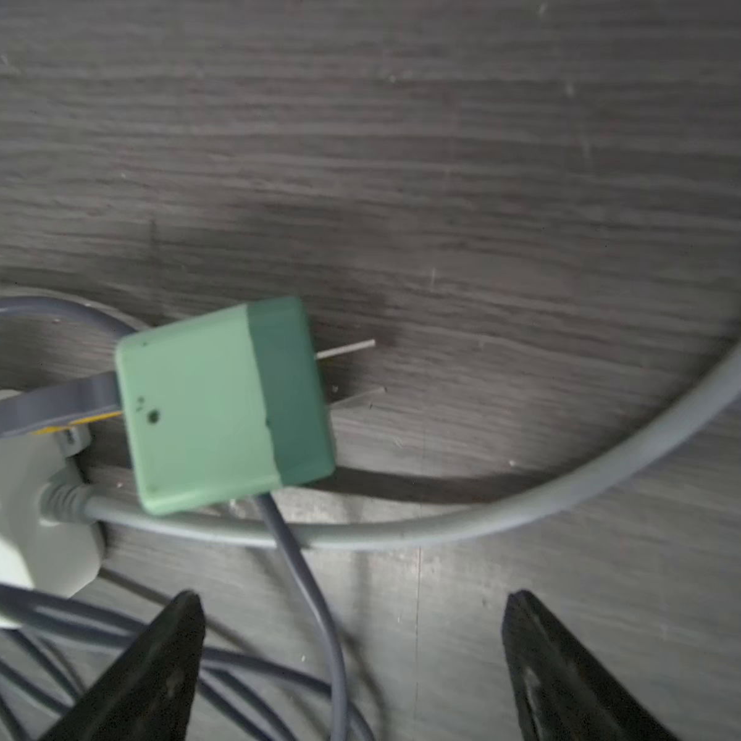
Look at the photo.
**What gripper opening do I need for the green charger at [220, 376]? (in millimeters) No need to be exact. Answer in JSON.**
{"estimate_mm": 48}

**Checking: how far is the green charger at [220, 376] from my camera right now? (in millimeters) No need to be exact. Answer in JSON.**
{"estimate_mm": 98}

